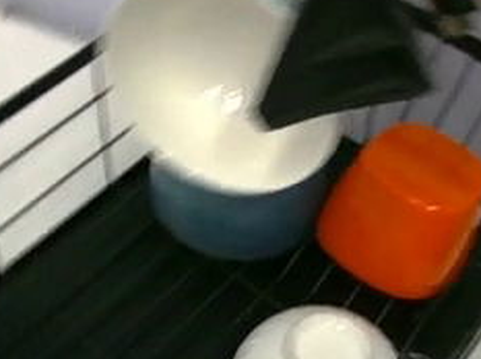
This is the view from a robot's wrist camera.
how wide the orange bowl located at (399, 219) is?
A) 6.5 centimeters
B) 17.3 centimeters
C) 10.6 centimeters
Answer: C)
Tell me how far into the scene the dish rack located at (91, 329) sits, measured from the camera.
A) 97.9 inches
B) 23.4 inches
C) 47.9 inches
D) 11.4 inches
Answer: B)
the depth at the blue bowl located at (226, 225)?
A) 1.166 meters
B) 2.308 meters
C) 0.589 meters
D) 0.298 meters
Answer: C)
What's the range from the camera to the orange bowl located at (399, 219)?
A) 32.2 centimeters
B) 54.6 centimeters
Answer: B)
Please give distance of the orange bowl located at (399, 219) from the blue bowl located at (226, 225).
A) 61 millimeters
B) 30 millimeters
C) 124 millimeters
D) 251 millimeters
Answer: C)
